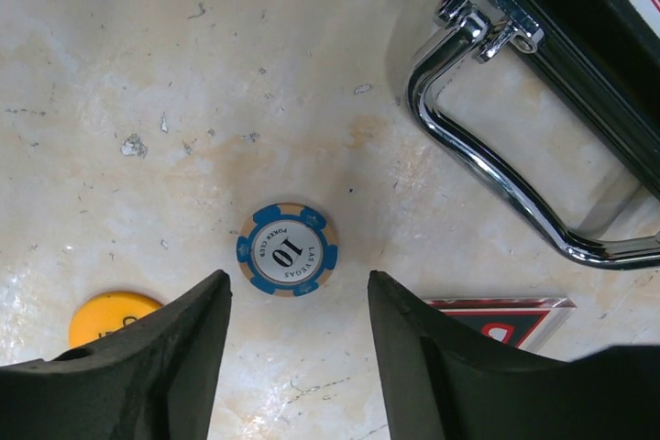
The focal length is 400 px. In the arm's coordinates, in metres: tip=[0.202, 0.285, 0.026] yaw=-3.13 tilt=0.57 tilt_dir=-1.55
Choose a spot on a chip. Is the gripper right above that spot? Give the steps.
Chip: pixel (288, 243)
Where the gripper would land: (302, 264)
Offset right in the image: about -0.006 m
Offset up in the image: about 0.009 m
Image right, in the arm's axes = (cos(yaw), sin(yaw)) = (cos(-3.13), sin(-3.13)) = (-1.000, -0.012)
Image up, in the arm's axes = (-sin(yaw), cos(yaw)) = (0.012, -1.000)
Move = offset right * image right + offset up * image up = -0.006 * (-1.000, -0.012) + 0.009 * (0.012, -1.000) = (0.006, -0.009) m
Goal = tip + move = (0.202, 0.285) + (0.006, -0.009) = (0.208, 0.276) m
Length of the move = sqrt(0.006^2 + (-0.009)^2) = 0.011 m
Lined up (within 0.02 m)? 0.011 < 0.02, so yes
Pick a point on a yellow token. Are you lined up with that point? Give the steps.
Yellow token: pixel (113, 309)
Where the gripper would land: (302, 264)
Offset right in the image: about -0.079 m
Offset up in the image: about -0.021 m
Image right, in the arm's axes = (cos(yaw), sin(yaw)) = (cos(-3.13), sin(-3.13)) = (-1.000, -0.012)
Image up, in the arm's axes = (-sin(yaw), cos(yaw)) = (0.012, -1.000)
Move = offset right * image right + offset up * image up = -0.079 * (-1.000, -0.012) + (-0.021) * (0.012, -1.000) = (0.079, 0.022) m
Goal = tip + move = (0.202, 0.285) + (0.079, 0.022) = (0.281, 0.307) m
Length of the move = sqrt(0.079^2 + 0.022^2) = 0.082 m
Lined up (within 0.02 m)? 0.082 >= 0.02, so no
